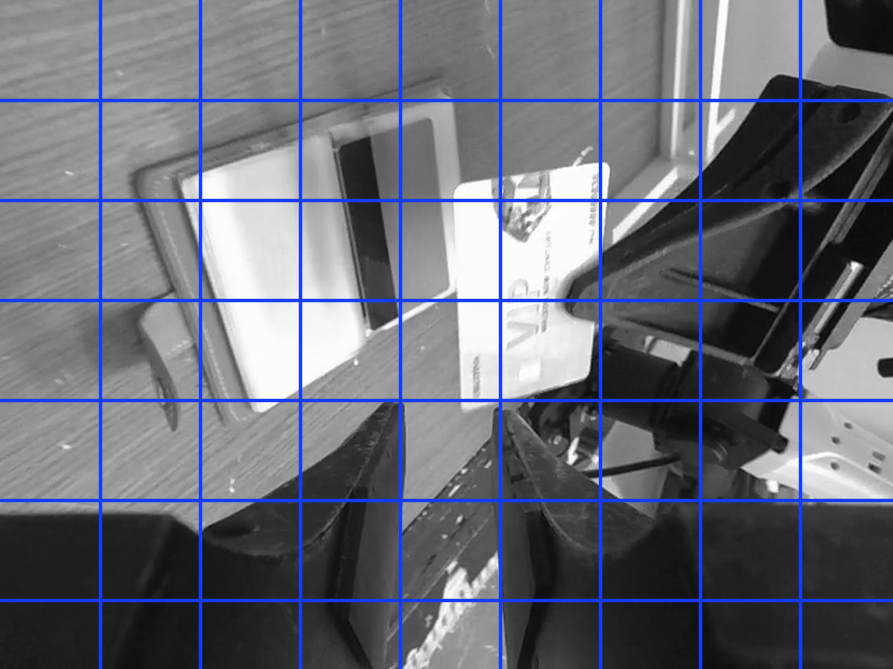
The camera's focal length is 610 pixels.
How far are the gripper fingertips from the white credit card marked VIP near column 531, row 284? roughly 3 inches
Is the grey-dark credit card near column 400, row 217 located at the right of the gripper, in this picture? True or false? false
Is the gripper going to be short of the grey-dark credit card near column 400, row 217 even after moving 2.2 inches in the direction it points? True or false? true
